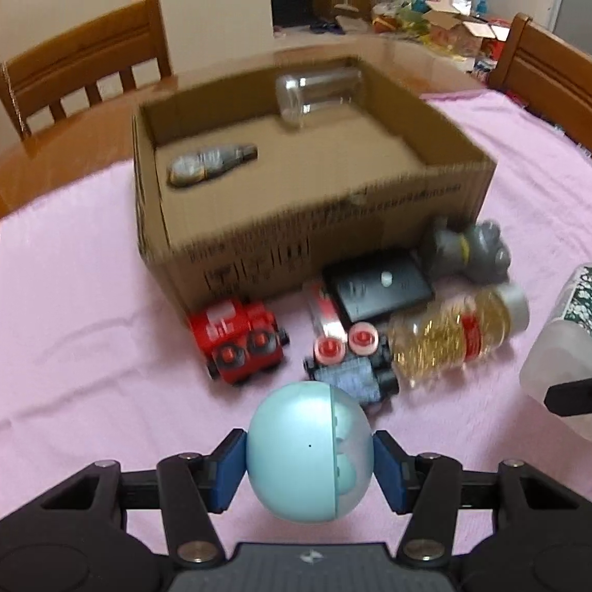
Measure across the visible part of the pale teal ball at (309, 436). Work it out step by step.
Actual span ≈ 5.4 cm
Edge pixels: (309, 381), (309, 522)
Span in pixels = 522 − 381 = 141 px
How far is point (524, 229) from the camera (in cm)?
30.5
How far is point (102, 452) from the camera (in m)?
0.220
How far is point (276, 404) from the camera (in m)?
0.144
